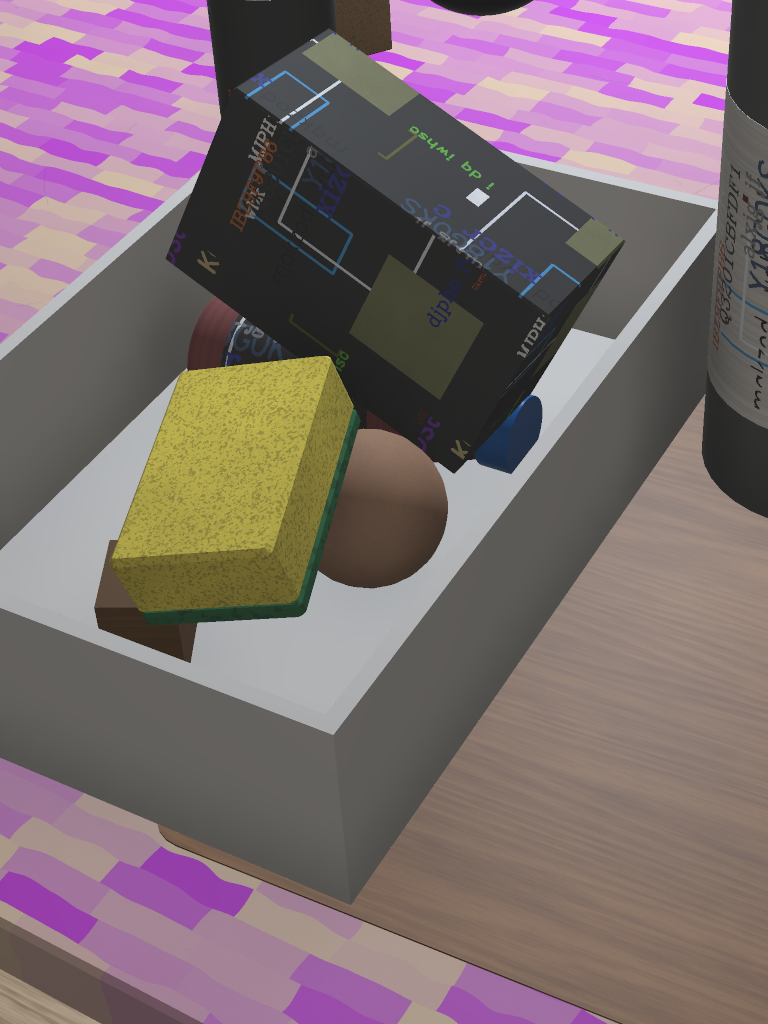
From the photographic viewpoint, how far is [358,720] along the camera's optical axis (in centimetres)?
54.9

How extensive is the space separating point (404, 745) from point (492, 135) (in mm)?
425

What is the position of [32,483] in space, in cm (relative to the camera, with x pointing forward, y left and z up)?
(71.8, 13.0, 1.1)

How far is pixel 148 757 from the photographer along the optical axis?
0.592m

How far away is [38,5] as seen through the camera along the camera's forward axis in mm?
1059

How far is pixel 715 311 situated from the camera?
686mm

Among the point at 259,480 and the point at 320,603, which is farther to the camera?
the point at 320,603

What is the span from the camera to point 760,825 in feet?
1.968

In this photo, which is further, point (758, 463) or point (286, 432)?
point (758, 463)

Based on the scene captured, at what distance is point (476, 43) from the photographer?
39.32 inches

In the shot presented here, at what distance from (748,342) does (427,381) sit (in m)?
0.113

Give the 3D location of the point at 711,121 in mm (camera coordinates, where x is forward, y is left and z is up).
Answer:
(926, -156, 186)

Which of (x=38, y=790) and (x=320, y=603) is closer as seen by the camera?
(x=38, y=790)

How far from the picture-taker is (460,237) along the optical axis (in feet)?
2.038

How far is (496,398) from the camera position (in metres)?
0.639

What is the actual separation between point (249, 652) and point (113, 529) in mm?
86

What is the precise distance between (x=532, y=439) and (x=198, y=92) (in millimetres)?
348
